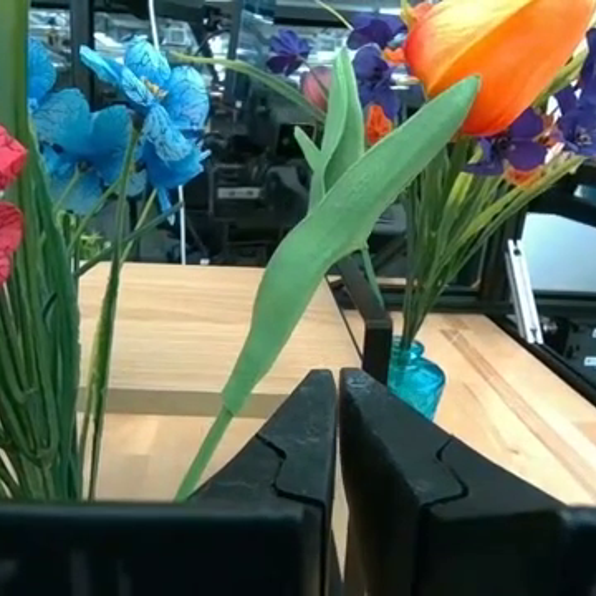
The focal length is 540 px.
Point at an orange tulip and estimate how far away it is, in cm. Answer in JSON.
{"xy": [502, 40], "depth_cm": 12.1}
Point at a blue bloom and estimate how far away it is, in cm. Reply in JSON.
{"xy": [163, 90], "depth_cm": 14.3}
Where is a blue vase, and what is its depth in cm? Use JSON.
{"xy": [418, 378], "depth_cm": 39.2}
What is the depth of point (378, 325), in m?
0.207
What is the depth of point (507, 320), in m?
0.756
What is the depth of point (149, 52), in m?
0.145
